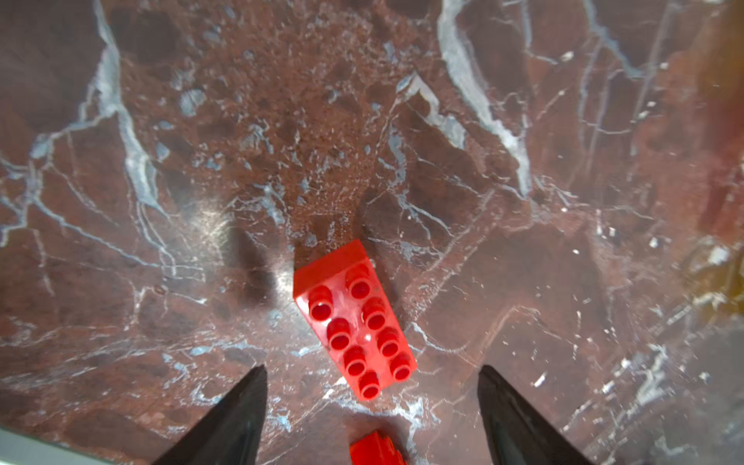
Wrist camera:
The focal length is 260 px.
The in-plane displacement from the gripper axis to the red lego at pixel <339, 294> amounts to 0.4 inches to the left and 0.9 inches up.
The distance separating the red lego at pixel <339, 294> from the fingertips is 1.2 inches.
